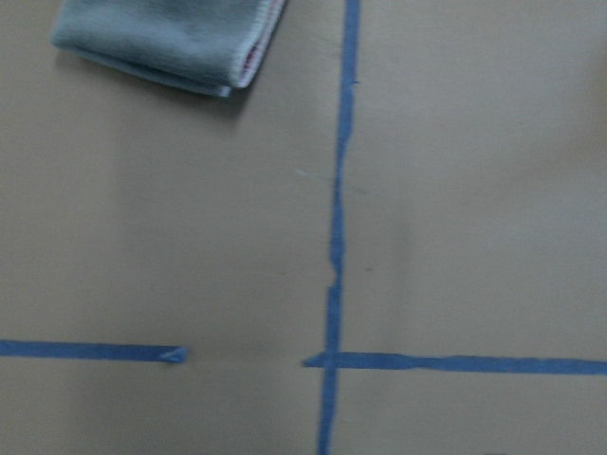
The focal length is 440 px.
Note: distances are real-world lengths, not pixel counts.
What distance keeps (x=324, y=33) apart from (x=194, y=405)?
0.842ft

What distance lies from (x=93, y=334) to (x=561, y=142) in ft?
1.084

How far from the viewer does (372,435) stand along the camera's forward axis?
277mm

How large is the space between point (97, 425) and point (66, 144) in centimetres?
18.0

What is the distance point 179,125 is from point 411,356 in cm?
21.2

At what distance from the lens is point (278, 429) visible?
10.86 inches

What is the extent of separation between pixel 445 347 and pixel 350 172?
0.129m

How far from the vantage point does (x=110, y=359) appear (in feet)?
0.907

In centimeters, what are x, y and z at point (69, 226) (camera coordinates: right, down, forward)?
(-15.1, 0.0, 28.2)

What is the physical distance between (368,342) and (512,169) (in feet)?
0.488

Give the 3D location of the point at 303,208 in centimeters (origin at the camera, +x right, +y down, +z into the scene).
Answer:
(-0.1, -1.2, 28.6)

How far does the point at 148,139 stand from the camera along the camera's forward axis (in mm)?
287

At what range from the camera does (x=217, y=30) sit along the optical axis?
27.4 centimetres

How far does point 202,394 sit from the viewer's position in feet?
0.906

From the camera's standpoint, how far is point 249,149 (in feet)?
0.944

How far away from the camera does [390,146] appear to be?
0.951ft

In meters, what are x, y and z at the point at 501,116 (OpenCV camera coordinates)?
(0.131, -0.074, 0.293)

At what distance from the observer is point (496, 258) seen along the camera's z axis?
0.286 meters
